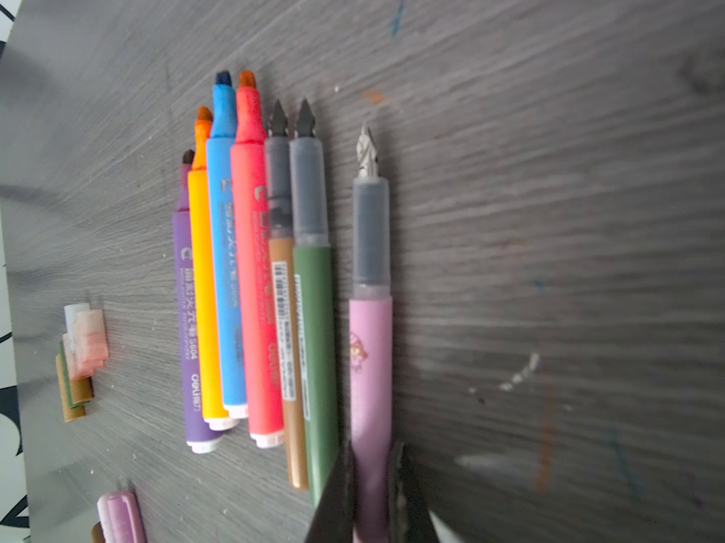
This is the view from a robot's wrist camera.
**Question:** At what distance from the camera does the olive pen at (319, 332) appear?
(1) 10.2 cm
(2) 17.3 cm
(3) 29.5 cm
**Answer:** (1) 10.2 cm

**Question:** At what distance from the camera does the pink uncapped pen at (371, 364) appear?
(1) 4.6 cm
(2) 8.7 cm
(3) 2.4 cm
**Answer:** (2) 8.7 cm

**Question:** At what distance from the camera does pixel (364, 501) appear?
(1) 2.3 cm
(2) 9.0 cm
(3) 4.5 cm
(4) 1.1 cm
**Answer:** (2) 9.0 cm

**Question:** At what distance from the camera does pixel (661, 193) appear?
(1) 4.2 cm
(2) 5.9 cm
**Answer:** (2) 5.9 cm

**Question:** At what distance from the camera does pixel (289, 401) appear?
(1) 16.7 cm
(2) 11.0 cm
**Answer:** (2) 11.0 cm

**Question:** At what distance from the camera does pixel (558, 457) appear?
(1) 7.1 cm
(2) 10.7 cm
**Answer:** (1) 7.1 cm

